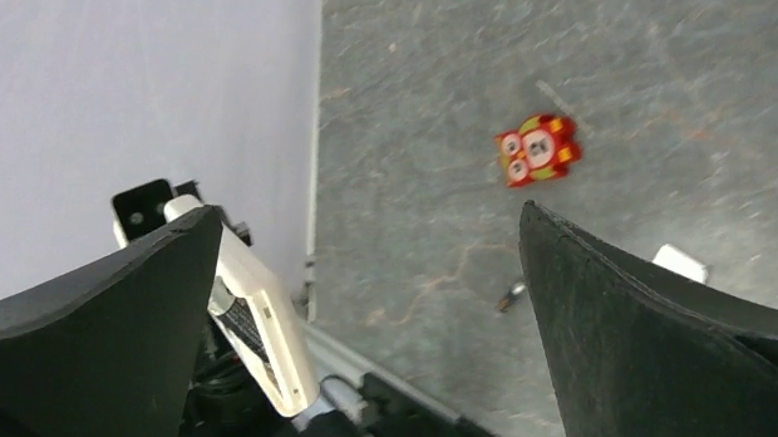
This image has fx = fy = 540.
[INFO] tool tip to the red owl toy: 0.334 meters
